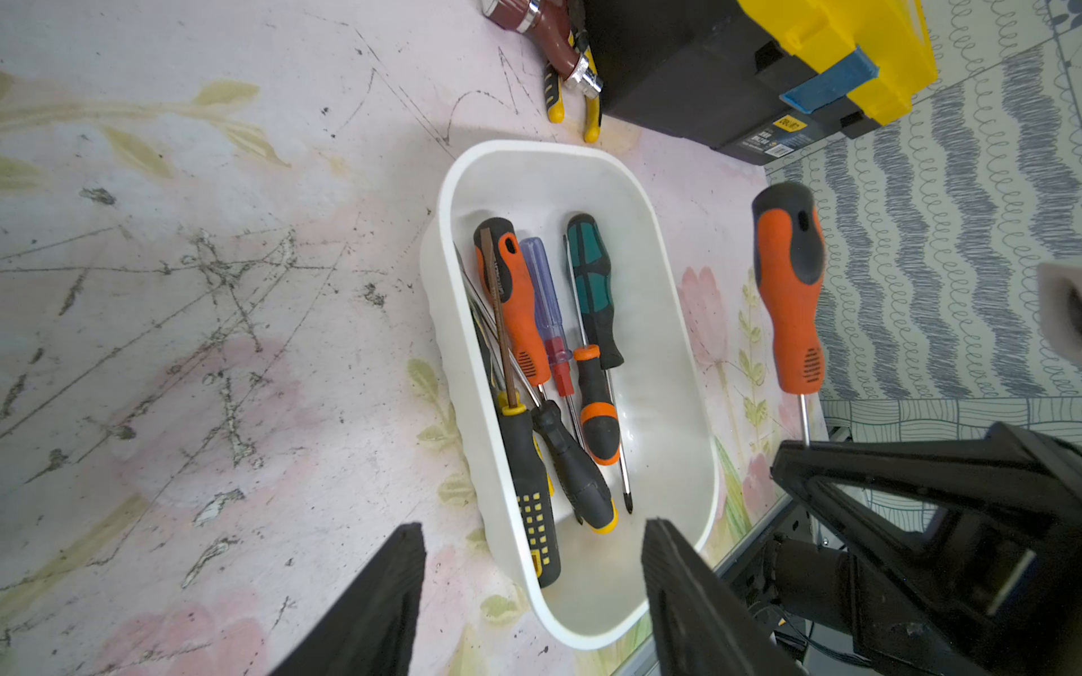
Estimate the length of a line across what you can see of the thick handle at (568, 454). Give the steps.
Actual span ≈ 8.7 cm
Opposite edges: (542, 404), (608, 531)
Span in pixels = √((608 − 542)² + (531 − 404)²) = 143 px
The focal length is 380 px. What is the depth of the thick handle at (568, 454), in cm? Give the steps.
Depth = focal length × actual span ÷ span in pixels = 380 × 8.7 ÷ 143 = 23.1 cm
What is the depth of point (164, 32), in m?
0.177
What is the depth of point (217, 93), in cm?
18.5
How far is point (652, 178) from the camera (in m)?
0.389
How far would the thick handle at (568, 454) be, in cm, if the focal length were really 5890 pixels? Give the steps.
Depth = focal length × actual span ÷ span in pixels = 5890 × 8.7 ÷ 143 = 358.3 cm
